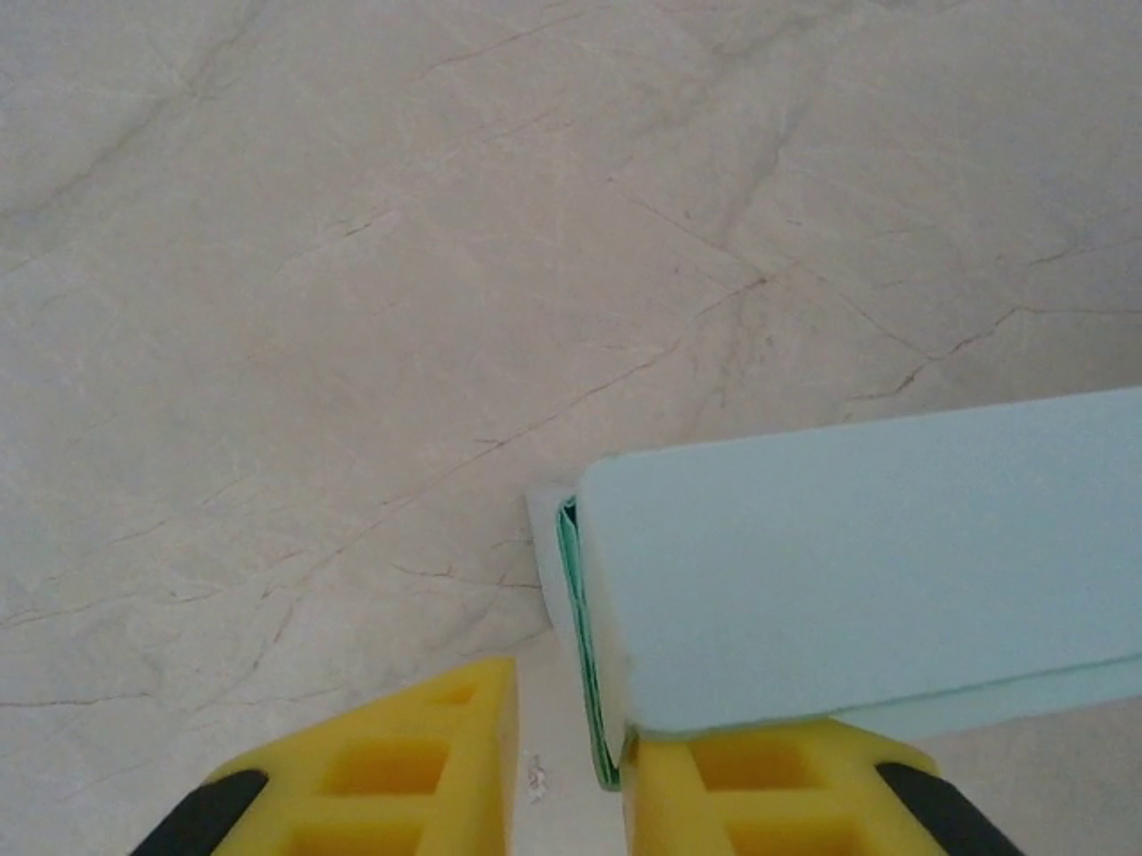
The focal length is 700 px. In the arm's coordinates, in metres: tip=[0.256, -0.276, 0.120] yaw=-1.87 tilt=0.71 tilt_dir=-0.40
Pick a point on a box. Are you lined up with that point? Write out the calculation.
Box: at (857, 553)
Where the gripper would land, going straight down: (532, 652)
Error right in the image ≈ 0.033 m
Error up in the image ≈ 0.018 m
Image right, in the arm's axes = (cos(yaw), sin(yaw)) = (cos(-1.87), sin(-1.87)) = (-0.295, -0.956)
Image up, in the arm's axes = (-sin(yaw), cos(yaw)) = (0.956, -0.295)
Move = error right × image right + error up × image up = 0.033 × (-0.295, -0.956) + 0.018 × (0.956, -0.295) = (0.007, -0.037) m
New position = tip + move = (0.256, -0.276) + (0.007, -0.037) = (0.263, -0.313) m
Distance to move = √(0.007² + (-0.037)²) = 0.038 m
Lined up (within 0.02 m)? 0.038 ≥ 0.02, so no
